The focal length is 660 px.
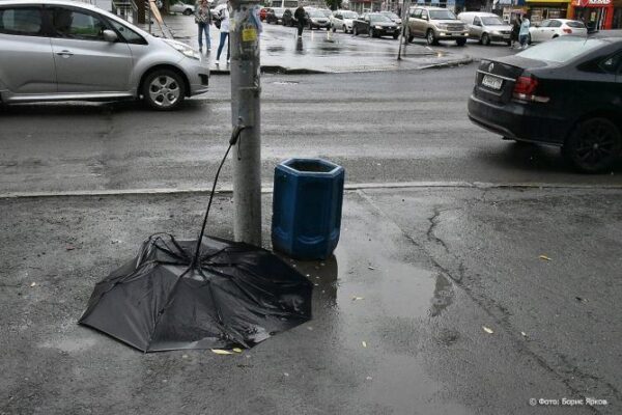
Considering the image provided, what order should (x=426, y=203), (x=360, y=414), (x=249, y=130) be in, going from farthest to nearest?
(x=426, y=203) > (x=249, y=130) > (x=360, y=414)

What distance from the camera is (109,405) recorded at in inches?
134

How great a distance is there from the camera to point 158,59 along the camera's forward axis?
11.4 meters

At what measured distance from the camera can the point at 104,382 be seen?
3596mm

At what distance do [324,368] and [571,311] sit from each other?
1.94 m

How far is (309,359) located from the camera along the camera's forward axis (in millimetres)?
3902

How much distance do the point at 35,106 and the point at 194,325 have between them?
9.51 m

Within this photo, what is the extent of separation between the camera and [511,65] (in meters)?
8.51

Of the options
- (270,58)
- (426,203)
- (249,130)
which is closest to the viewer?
(249,130)

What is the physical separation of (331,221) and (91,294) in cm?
184

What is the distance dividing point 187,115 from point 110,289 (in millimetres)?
7470

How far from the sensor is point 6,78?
10805 mm

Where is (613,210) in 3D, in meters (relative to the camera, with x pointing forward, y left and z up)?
(6.95, -3.18, -0.03)

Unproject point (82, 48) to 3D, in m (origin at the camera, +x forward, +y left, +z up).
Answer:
(11.12, 3.85, 2.68)

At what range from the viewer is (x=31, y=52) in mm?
10836

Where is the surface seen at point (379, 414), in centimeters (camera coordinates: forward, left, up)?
(340, -36, -107)

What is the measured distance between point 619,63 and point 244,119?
5.58 metres

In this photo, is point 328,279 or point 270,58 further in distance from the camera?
point 270,58

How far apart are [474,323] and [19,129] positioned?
813cm

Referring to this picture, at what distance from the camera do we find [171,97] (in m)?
11.8

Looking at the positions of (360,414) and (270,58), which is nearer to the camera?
(360,414)

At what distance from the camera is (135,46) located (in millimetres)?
11398
